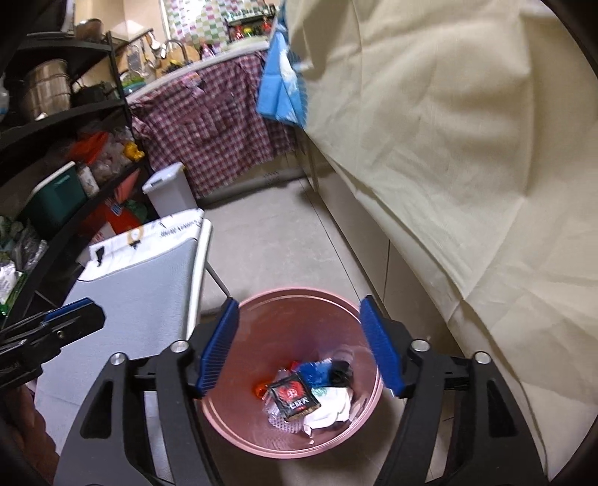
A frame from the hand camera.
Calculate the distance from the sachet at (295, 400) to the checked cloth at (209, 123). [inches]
approx 47.3 inches
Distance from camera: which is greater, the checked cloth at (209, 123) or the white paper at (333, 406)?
The checked cloth, by depth.
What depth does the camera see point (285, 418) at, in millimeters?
Close to 331 millimeters.
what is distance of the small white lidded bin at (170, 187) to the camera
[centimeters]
The depth is 94.9 centimeters.
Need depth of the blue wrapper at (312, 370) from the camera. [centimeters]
The camera is 39.3 centimeters from the blue wrapper at (312, 370).
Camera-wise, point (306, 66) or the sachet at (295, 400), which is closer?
Point (306, 66), I think.
